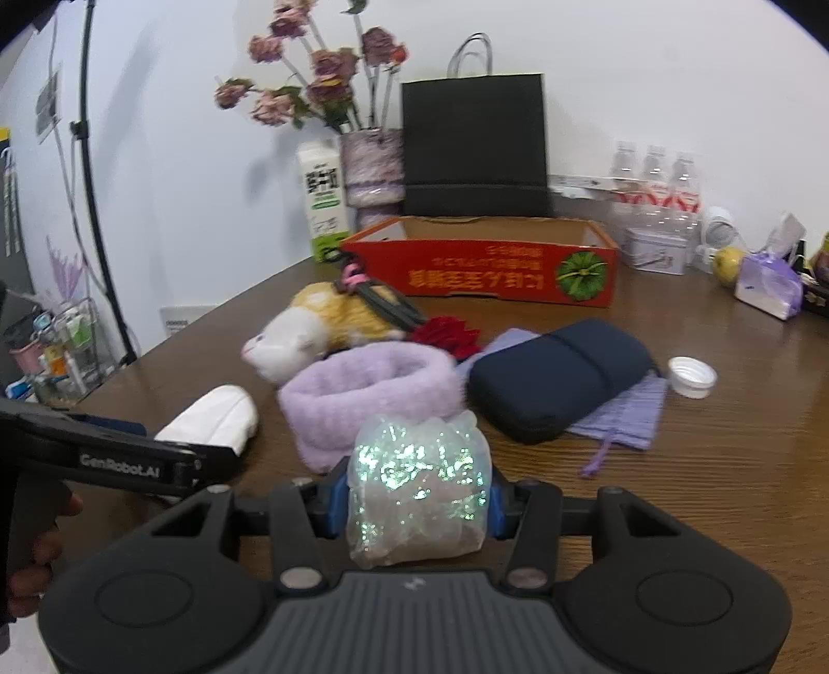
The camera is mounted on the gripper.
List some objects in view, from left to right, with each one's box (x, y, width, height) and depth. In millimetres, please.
1. plush toy: [242, 283, 163, 103]; 304 mm
2. purple fluffy headband: [278, 342, 186, 130]; 184 mm
3. milk carton: [297, 141, 53, 120]; 606 mm
4. red cardboard box: [340, 216, 278, 91]; 385 mm
5. clear plastic bottle: [610, 141, 29, 96]; 552 mm
6. clear plastic bottle: [637, 145, 33, 86]; 559 mm
7. white plastic cap: [668, 357, 49, 42]; 235 mm
8. clear plastic bottle: [669, 153, 31, 96]; 517 mm

